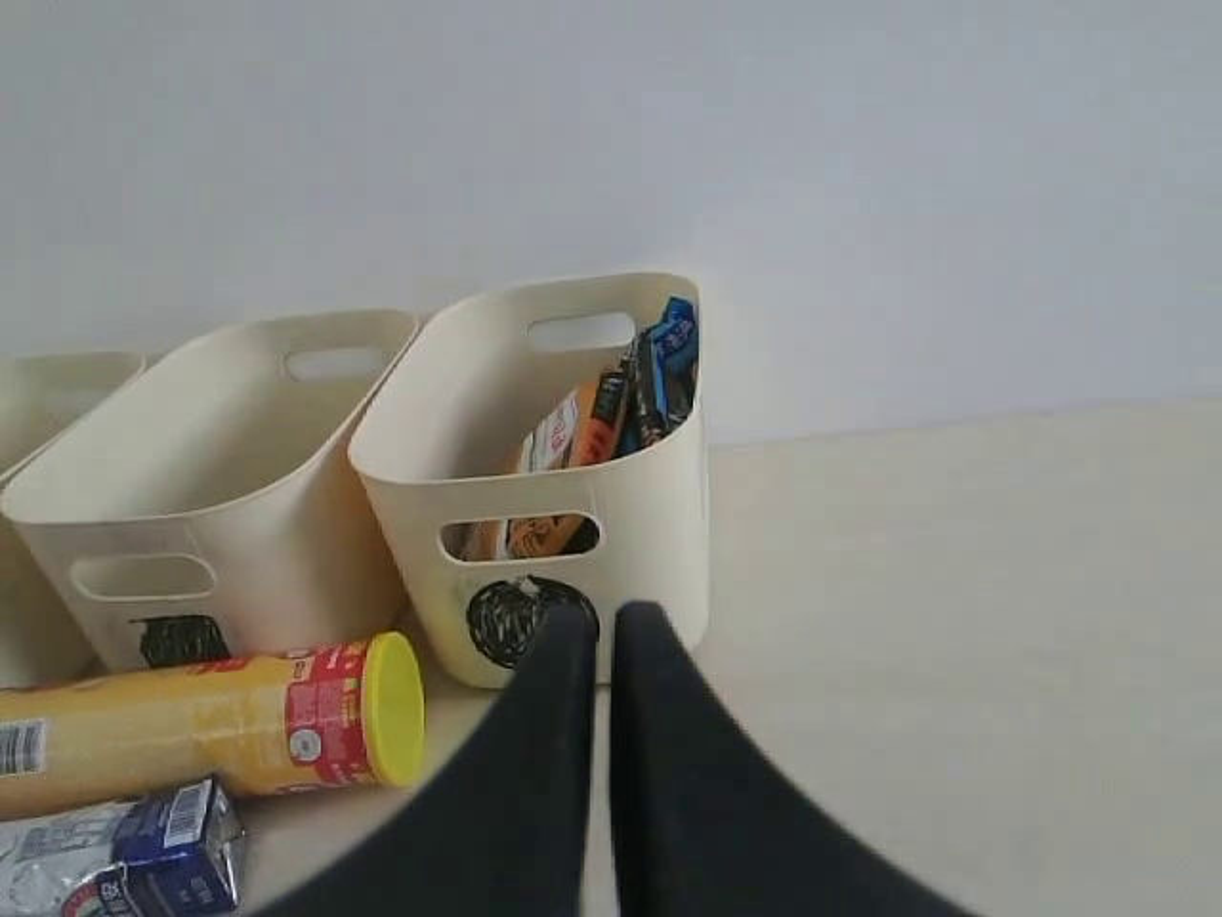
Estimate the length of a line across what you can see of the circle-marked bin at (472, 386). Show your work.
Physical size ≈ 16.4 cm
Opposite edges: (369, 491), (705, 473)
Apparent size = √((705 - 369)² + (491 - 473)²) = 336 px
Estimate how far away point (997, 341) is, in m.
0.64
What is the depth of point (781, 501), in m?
0.62
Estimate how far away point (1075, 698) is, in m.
0.44
